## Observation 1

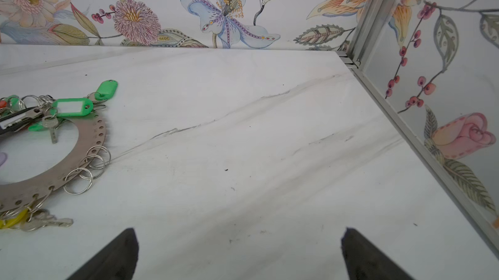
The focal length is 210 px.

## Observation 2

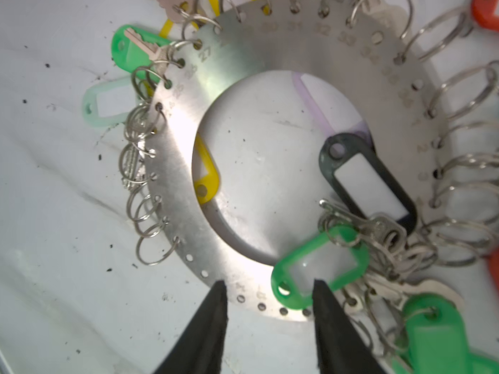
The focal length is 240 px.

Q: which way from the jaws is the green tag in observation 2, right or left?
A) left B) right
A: B
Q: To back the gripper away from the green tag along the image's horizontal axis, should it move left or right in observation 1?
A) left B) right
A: B
